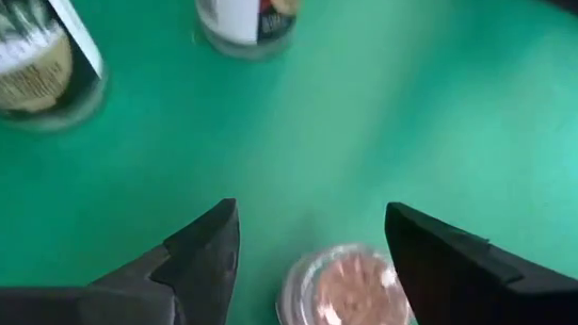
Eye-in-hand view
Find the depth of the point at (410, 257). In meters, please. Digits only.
0.090

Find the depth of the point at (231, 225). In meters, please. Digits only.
0.093

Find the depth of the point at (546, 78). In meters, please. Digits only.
0.208

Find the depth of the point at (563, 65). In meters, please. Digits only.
0.213

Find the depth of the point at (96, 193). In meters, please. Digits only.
0.153

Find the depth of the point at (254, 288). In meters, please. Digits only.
0.148

